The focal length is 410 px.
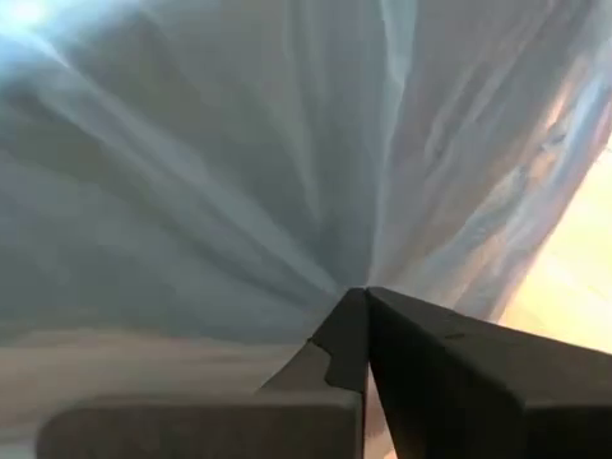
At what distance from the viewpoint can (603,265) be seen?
246 mm

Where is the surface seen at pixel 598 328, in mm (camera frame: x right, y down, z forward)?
(168, 57, 226)

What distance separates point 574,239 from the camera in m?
0.262

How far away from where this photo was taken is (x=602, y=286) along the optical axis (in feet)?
0.785

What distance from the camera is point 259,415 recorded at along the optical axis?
3.6cm

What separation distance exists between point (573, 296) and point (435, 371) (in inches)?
8.97

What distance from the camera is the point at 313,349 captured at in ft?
0.223

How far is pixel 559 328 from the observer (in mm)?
231

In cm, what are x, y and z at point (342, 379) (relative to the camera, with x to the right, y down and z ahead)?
(0.5, 2.1, 5.6)

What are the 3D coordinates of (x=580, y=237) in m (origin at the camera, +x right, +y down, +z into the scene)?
(0.181, 0.005, 0.261)

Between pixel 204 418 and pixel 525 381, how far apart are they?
0.036 m

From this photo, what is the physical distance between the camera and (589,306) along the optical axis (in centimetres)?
23.4

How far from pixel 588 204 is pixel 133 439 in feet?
1.047

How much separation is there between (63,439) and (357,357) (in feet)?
0.132

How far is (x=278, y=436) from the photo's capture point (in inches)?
1.43

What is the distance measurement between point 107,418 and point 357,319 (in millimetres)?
54

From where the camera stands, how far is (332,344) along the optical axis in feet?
0.230
